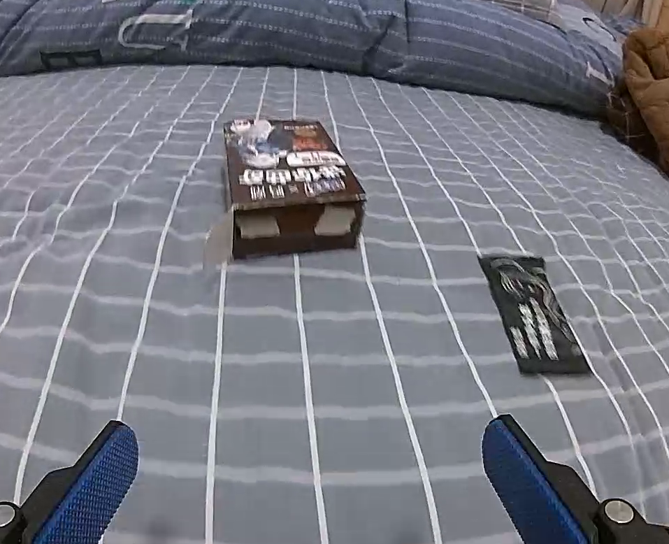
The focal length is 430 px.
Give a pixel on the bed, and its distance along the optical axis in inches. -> (33,340), 8 inches
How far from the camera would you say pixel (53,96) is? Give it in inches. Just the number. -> 23
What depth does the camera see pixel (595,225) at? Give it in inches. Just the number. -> 17
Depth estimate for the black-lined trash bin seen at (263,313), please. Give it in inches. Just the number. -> not in the image
